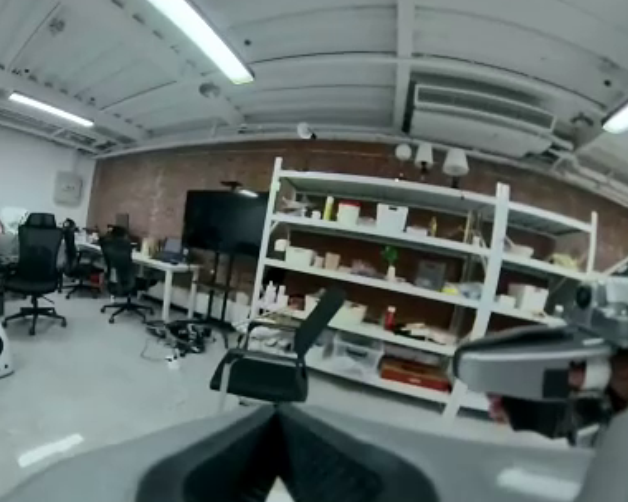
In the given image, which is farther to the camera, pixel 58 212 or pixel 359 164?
pixel 58 212

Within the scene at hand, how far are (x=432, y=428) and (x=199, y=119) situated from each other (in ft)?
15.31

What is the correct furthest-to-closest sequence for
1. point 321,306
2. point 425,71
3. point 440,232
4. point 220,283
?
point 220,283
point 440,232
point 425,71
point 321,306

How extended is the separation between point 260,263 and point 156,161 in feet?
9.79

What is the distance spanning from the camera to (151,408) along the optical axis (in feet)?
3.96

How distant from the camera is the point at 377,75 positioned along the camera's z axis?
7.245ft

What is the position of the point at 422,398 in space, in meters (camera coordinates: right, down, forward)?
(1.117, 1.408, 2.177)

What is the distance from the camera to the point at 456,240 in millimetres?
2574

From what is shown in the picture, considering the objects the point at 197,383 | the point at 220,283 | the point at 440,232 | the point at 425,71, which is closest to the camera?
the point at 197,383

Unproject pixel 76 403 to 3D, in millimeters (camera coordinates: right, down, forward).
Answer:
(-1470, 950, 957)

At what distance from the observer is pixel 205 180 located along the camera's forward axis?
3.35m

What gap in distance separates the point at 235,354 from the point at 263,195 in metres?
1.87

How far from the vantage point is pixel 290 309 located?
7.693 ft

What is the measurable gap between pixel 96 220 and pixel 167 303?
317.7 cm

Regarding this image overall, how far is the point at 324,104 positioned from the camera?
2.86 meters

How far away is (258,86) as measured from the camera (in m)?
2.59

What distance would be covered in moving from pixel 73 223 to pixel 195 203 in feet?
6.63

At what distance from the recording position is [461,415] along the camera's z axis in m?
1.94

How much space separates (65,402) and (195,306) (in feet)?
7.51

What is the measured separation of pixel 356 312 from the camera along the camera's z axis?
2230 mm

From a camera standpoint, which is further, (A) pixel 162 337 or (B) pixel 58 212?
(B) pixel 58 212

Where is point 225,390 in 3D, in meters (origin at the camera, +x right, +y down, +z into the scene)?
(-0.422, 0.694, 1.065)

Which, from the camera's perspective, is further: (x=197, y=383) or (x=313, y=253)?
(x=313, y=253)
